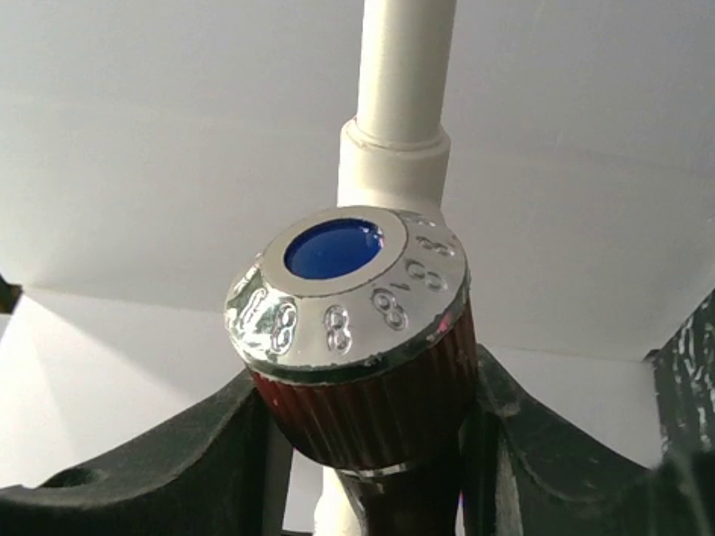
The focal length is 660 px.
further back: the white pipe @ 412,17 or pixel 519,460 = white pipe @ 412,17
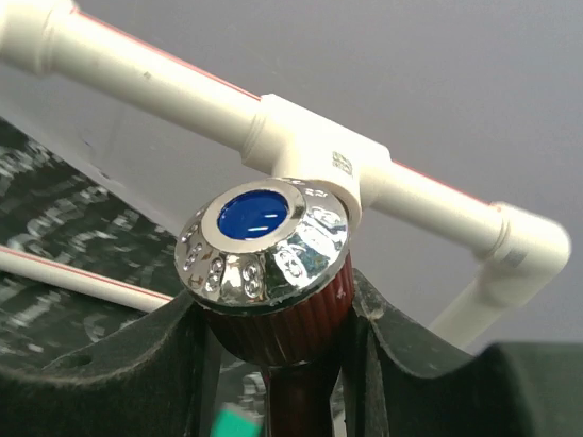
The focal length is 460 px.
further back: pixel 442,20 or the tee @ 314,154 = pixel 442,20
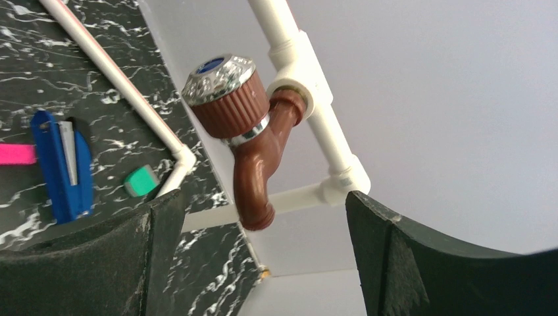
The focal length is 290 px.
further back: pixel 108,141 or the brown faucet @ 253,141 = pixel 108,141
